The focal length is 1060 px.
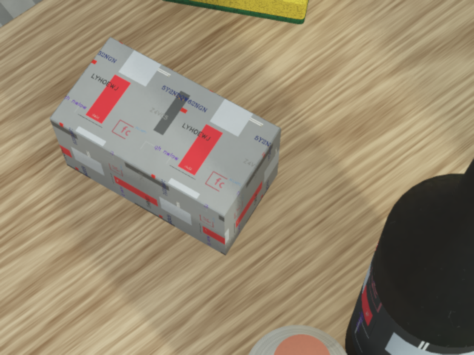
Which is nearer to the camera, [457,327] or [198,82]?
[457,327]

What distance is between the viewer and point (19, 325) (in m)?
0.667

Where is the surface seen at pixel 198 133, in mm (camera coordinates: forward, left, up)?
(638, 23, 27)

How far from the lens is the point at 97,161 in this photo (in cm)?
66.4

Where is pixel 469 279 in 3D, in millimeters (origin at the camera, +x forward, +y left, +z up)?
(453, -99, -44)

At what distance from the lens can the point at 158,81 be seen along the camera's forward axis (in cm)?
65.2

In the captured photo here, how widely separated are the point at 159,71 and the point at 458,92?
21.5cm

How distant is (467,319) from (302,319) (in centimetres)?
20.8

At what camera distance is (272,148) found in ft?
2.118

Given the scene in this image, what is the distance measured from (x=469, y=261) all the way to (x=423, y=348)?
0.293 feet

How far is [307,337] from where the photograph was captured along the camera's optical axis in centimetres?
53.9

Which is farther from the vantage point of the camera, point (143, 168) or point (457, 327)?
point (143, 168)

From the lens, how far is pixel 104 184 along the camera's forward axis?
69.9 cm

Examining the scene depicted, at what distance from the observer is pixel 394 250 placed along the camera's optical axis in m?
0.480

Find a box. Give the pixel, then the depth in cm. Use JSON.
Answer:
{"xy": [167, 144], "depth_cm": 63.5}

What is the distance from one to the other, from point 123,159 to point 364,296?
0.170 meters

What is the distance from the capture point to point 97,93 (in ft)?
2.127

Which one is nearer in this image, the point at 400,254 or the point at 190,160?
the point at 400,254
